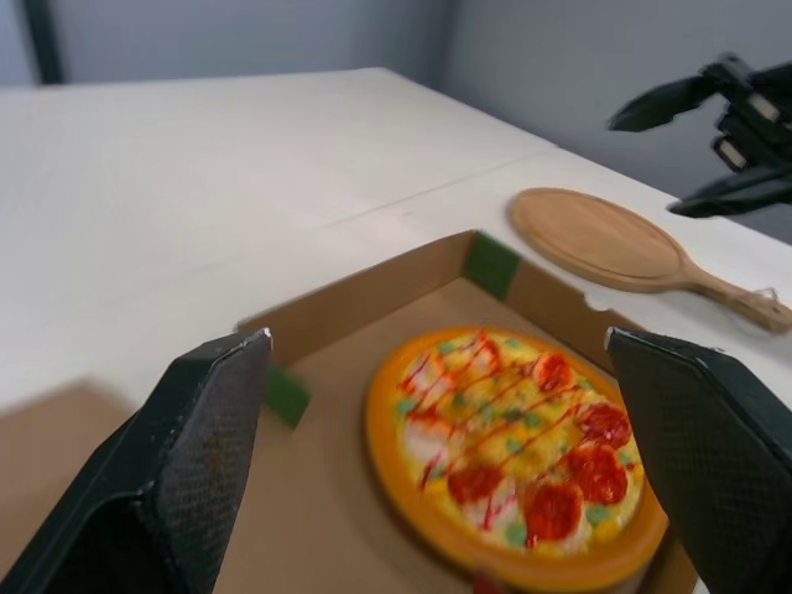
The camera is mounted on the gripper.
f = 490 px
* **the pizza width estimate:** 13.4 cm
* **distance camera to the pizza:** 24.7 cm
